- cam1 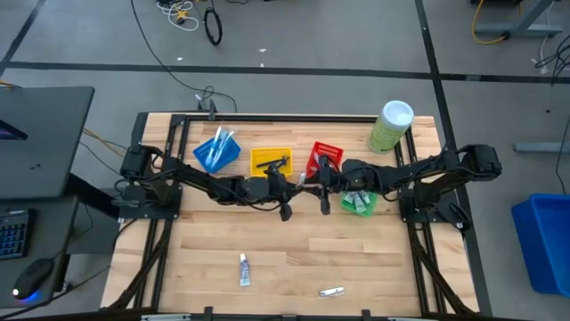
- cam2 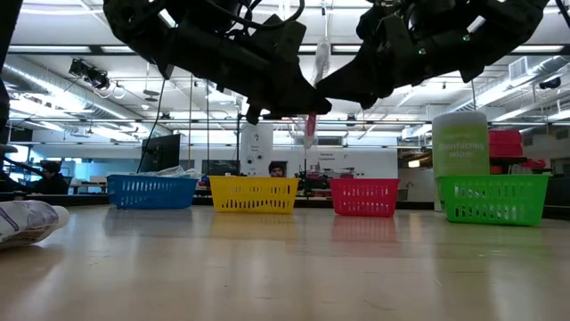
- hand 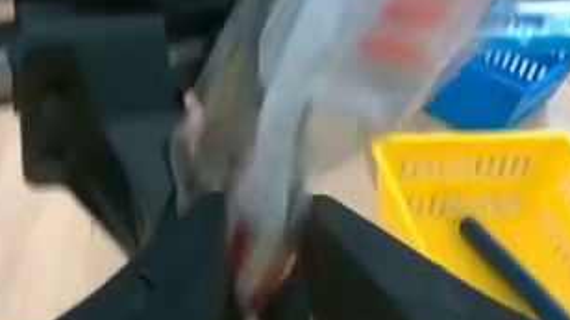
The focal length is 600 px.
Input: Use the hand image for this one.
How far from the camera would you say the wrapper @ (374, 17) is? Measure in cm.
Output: 8.2 centimetres.
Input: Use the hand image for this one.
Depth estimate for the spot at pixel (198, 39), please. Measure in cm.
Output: 15.1 centimetres.
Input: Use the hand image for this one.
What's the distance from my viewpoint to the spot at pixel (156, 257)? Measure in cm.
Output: 7.7 centimetres.
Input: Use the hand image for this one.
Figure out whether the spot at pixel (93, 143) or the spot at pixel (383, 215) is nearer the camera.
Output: The spot at pixel (93, 143).
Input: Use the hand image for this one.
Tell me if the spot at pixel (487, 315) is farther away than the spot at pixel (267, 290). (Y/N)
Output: N.
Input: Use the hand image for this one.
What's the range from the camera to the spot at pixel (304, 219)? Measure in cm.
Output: 10.4 centimetres.
